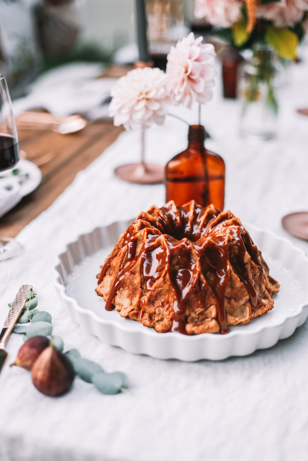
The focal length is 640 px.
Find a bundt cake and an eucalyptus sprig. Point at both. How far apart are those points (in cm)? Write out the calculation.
Bundt cake: at (187, 271), depth ≈ 73.0 cm
Eucalyptus sprig: at (73, 354), depth ≈ 71.3 cm
Offset in the image plane ≈ 15.8 cm
Depth offset = 73.0 - 71.3 = 1.7 cm
Distance = sqrt(offset in the image plane^2 + depth offset^2) = sqrt(15.8^2 + 1.7^2) = 15.9 cm
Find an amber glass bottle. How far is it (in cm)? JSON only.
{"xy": [196, 173], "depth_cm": 90.3}
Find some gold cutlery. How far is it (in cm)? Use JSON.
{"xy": [50, 122], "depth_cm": 136.0}
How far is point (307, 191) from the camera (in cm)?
108.8
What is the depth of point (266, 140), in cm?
128.7
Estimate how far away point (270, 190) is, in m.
1.095
